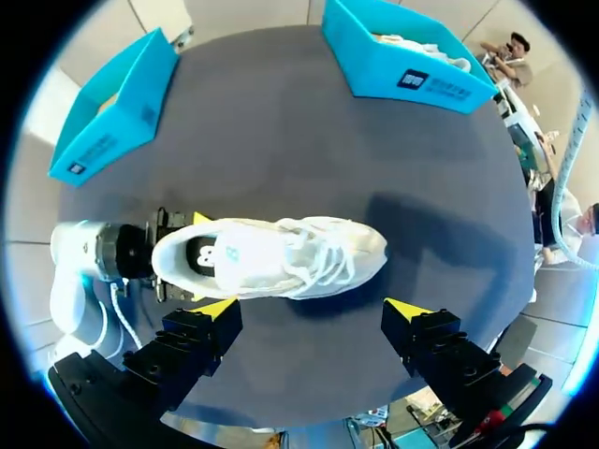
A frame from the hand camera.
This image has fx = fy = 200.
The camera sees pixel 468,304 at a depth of 12.2 in.
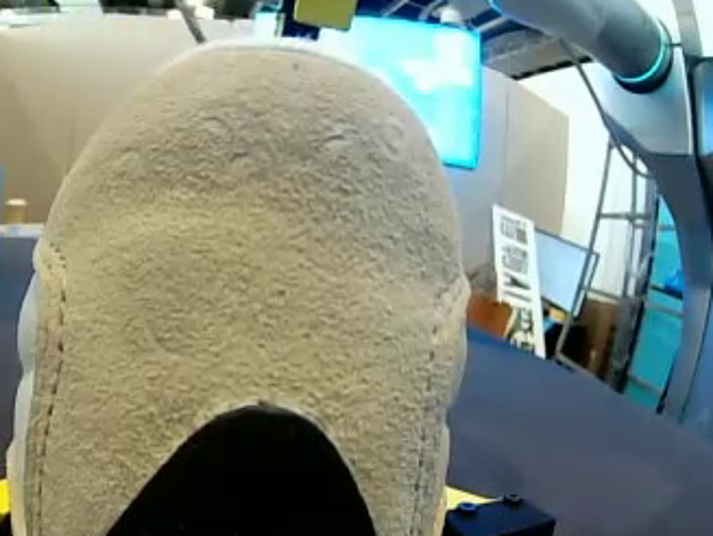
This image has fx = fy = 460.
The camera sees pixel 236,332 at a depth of 2.1 in.
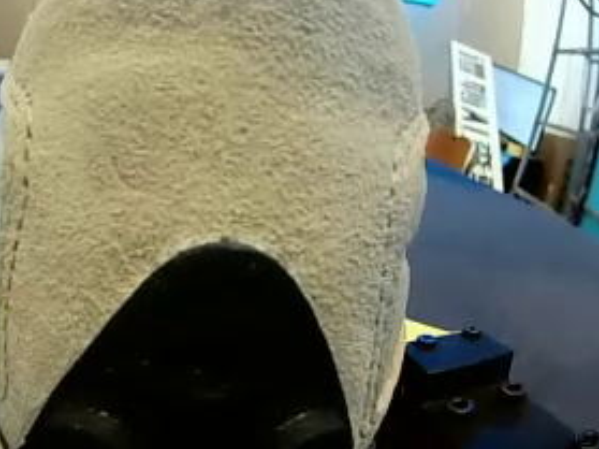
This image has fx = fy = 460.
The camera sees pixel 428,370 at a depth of 3.2 in.
